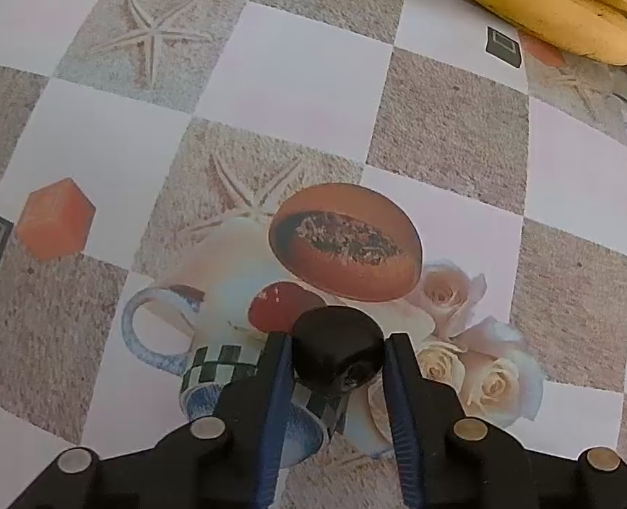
Prompt: The surface at (520, 330) — depth in cm? A rough figure will do.
Response: 15

Prompt: How far is the surface at (392, 345) away from the surface at (520, 330) in cm? A rough figure will do.
Response: 7

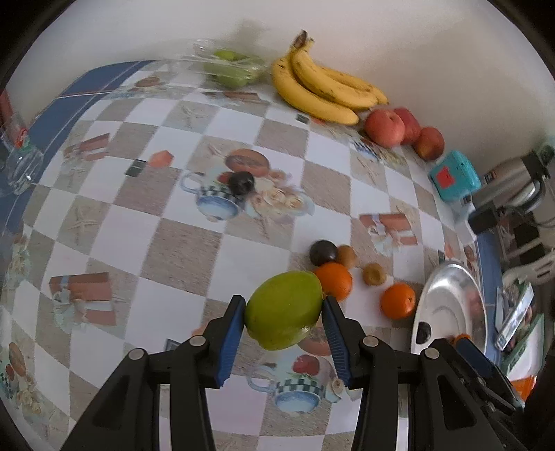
Prompt: The surface at (120, 347) — depth in cm? A rough figure will do.
Response: 13

Prompt: How far is the surface at (359, 313) away from the surface at (260, 251) in cm? A rough figure will do.
Response: 12

